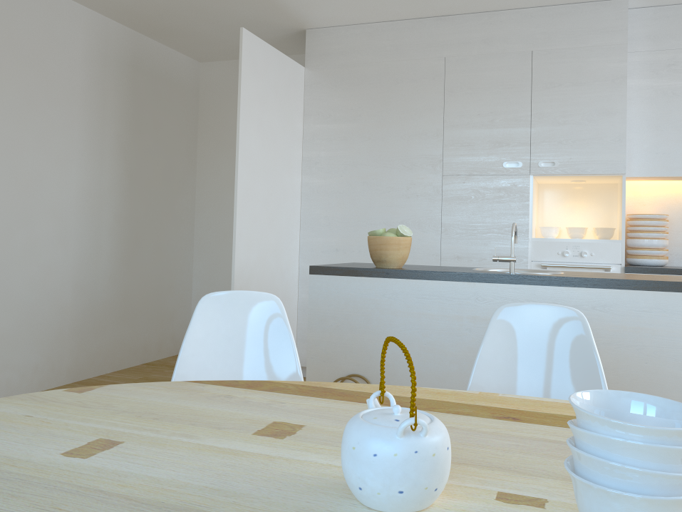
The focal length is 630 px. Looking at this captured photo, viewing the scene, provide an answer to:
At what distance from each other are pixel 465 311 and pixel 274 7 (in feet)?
9.27

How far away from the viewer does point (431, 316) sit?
2676 mm

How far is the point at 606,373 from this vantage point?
7.99 ft

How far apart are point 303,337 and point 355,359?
2095 mm

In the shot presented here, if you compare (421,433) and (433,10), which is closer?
(421,433)

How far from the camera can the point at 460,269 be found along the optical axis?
2853 millimetres

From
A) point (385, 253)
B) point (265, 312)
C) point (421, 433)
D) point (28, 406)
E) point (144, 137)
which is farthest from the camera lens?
point (144, 137)

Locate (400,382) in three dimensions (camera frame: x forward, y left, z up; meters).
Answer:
(2.73, -0.25, -0.54)

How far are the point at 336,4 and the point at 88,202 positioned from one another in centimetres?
229

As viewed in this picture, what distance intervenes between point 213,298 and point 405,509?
1.30 metres

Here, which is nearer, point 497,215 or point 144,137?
point 497,215

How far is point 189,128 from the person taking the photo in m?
5.75

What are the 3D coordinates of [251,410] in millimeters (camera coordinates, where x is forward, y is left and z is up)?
(1276, 177, -305)

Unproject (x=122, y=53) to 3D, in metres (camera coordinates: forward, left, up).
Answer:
(4.88, 1.71, 1.58)

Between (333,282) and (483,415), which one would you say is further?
(333,282)

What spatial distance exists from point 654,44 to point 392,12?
1.79 metres

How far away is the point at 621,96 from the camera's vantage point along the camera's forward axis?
4031 mm

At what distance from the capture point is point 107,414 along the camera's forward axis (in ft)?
4.01

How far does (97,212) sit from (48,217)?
457mm

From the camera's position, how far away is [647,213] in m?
4.53

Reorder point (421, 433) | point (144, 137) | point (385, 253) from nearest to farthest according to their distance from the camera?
point (421, 433) → point (385, 253) → point (144, 137)

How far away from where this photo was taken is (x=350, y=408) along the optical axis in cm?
131

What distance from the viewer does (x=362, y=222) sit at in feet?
15.4
